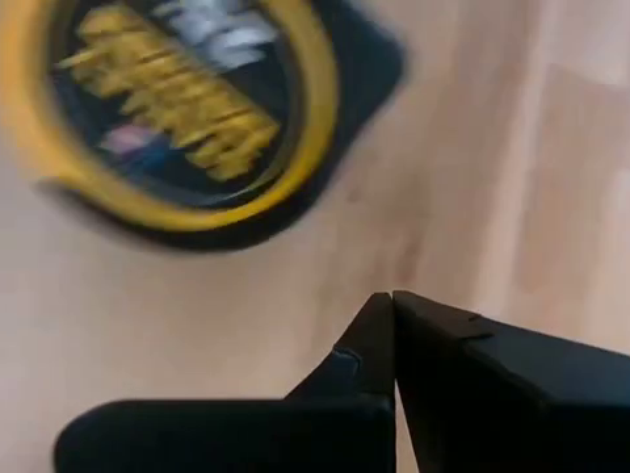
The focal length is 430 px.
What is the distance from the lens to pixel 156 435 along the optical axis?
3.8cm

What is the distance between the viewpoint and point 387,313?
0.300 ft

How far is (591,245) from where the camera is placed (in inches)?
7.41

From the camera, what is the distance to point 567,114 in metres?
0.18

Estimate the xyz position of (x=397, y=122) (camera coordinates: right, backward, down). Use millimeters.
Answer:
(33, -166, -45)

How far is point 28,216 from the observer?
5.61 inches

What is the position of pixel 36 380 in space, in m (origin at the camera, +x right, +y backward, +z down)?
(-0.090, -0.145, 0.047)

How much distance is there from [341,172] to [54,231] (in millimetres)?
98

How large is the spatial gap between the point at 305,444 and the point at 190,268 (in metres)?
0.12

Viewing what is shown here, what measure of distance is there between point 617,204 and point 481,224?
0.08 metres

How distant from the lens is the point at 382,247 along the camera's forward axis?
0.17m

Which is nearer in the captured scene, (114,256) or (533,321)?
(114,256)

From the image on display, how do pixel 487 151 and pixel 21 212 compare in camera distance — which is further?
pixel 487 151

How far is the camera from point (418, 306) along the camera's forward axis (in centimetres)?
8.8

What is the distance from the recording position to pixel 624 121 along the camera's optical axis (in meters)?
0.19

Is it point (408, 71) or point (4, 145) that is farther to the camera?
point (408, 71)

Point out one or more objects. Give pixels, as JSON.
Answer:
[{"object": "tape measure", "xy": [184, 120]}]

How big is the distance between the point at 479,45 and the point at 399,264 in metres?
0.10
